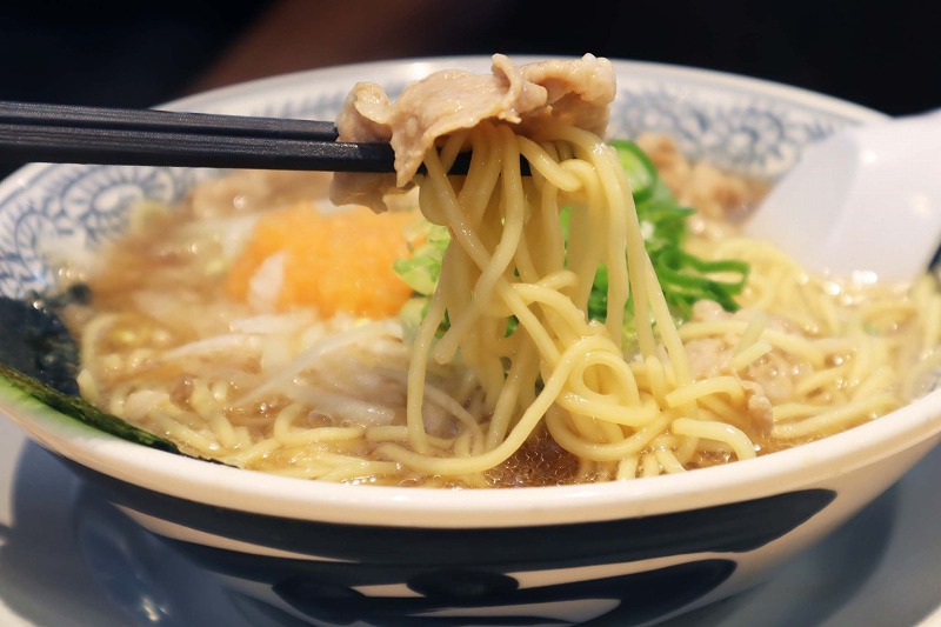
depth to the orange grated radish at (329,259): 12.0 inches.
